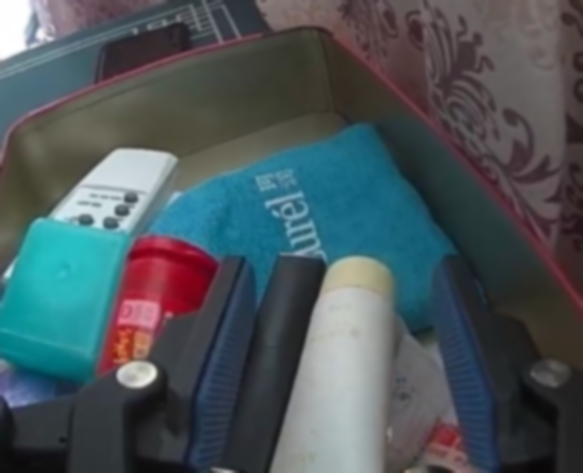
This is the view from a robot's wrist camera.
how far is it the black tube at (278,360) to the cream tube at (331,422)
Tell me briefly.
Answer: About 32 mm apart.
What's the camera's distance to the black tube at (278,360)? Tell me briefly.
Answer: About 152 mm.
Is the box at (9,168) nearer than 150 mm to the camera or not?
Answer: no
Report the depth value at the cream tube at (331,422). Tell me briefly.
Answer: Close to 125 mm.
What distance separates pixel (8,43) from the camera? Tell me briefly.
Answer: 2512 mm, roughly.
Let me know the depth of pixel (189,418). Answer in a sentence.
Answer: The depth is 81 mm.
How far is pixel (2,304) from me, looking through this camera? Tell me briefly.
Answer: 151 mm, roughly.
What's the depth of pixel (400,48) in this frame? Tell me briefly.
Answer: Somewhere near 243 mm.
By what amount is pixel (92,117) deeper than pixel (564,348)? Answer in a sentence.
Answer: Pixel (92,117) is farther by 126 mm.
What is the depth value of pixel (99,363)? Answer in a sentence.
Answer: I'd estimate 141 mm.
